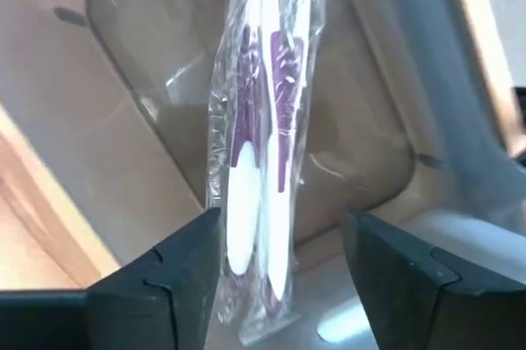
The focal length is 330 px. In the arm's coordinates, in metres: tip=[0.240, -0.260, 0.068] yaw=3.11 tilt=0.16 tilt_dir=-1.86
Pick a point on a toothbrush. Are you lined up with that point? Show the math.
Toothbrush: at (244, 180)
Spot straight below the gripper: (281, 201)
Error right in the image ≈ -0.016 m
Error up in the image ≈ 0.006 m
Image right, in the arm's axes = (cos(yaw), sin(yaw)) = (cos(3.11), sin(3.11)) = (-1.000, 0.032)
Image up, in the arm's axes = (-sin(yaw), cos(yaw)) = (-0.032, -1.000)
Move = error right × image right + error up × image up = -0.016 × (-1.000, 0.032) + 0.006 × (-0.032, -1.000) = (0.016, -0.007) m
Target = tip + move = (0.240, -0.260) + (0.016, -0.007) = (0.256, -0.267) m
Distance to move = √(0.016² + (-0.007)²) = 0.017 m
Lined up (within 0.02 m)? 0.017 < 0.02, so yes
